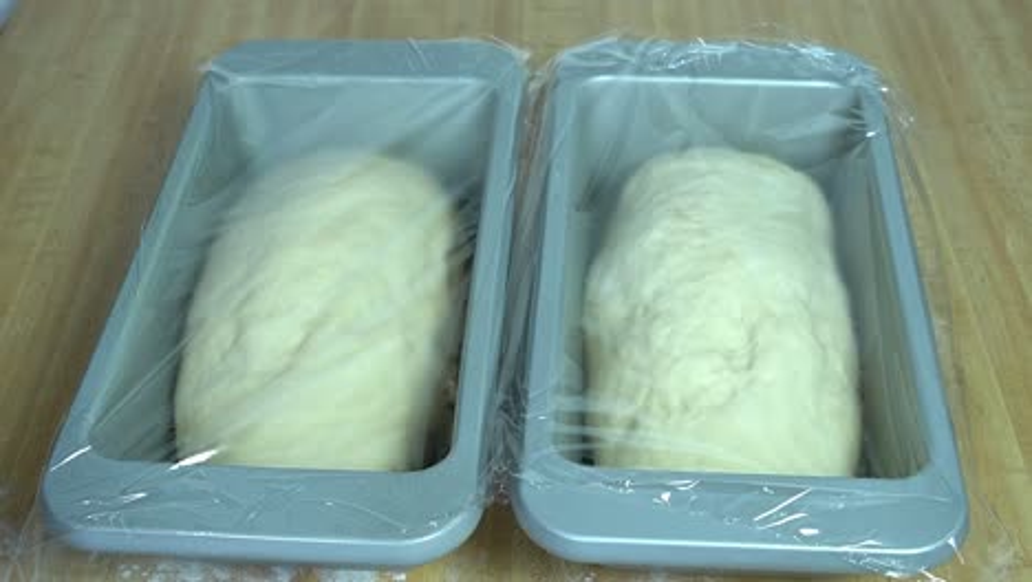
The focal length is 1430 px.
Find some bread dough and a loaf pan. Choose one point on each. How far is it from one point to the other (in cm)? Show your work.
Bread dough: pixel (719, 325), depth ≈ 52.4 cm
Loaf pan: pixel (153, 305), depth ≈ 53.6 cm
Gap across the image ≈ 21.1 cm
Depth gap = 53.6 - 52.4 = 1.2 cm
Total distance = √(gap across the image² + depth gap²) = √(21.1² + 1.2²) = 21.1 cm
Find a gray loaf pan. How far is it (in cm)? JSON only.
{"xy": [874, 270], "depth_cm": 54.9}
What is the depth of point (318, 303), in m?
0.533
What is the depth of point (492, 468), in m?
0.477
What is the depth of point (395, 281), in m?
0.548
